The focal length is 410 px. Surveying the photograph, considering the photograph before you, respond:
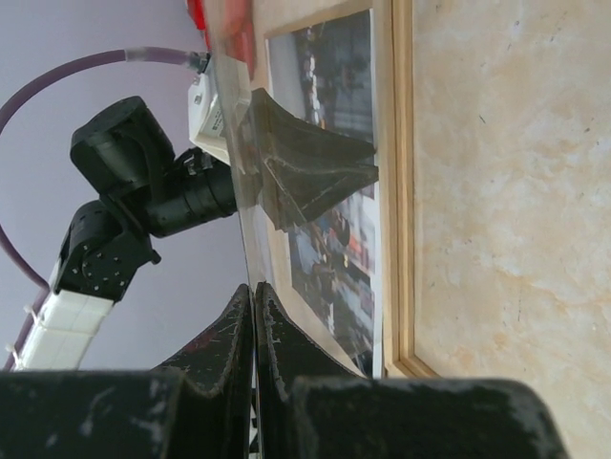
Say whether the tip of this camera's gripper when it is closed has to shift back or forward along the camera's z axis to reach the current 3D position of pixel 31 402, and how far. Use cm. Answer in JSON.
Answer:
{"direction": "back", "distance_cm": 11.8}

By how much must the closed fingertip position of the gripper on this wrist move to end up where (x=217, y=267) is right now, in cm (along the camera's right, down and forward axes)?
(-17.3, 5.9, 72.5)

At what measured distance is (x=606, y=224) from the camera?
0.710ft

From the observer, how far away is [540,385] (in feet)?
0.898

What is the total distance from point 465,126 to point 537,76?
2.29 inches

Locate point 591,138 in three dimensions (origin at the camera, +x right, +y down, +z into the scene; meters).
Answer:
(0.139, -0.045, 0.214)

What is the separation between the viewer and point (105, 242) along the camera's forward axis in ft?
1.125

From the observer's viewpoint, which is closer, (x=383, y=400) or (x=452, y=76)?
(x=383, y=400)

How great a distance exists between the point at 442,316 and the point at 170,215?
9.64 inches

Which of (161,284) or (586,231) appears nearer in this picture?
(586,231)

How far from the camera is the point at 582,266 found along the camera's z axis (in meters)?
0.232

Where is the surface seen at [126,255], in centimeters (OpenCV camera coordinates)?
(-15.9, 2.3, 35.3)

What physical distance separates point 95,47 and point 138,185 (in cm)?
55.9

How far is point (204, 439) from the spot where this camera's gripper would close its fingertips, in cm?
10.2

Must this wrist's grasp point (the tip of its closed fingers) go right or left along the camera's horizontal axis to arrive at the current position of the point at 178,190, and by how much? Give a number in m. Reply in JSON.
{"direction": "left", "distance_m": 0.090}

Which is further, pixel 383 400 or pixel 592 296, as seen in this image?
pixel 592 296

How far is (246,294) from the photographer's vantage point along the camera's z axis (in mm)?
125

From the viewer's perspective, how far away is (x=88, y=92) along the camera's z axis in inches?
28.77

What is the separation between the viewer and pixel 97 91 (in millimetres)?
737

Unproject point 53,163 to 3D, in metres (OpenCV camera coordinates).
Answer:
(-0.467, -0.122, 0.724)

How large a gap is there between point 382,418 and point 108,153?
326mm

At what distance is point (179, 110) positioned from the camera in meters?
0.799

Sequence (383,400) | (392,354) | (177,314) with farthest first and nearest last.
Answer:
(177,314)
(392,354)
(383,400)

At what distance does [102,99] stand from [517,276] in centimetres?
74.8

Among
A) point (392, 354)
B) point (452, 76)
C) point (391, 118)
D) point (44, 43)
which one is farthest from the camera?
point (44, 43)

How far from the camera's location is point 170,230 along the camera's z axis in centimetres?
36.0

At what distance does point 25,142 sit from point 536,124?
0.791m
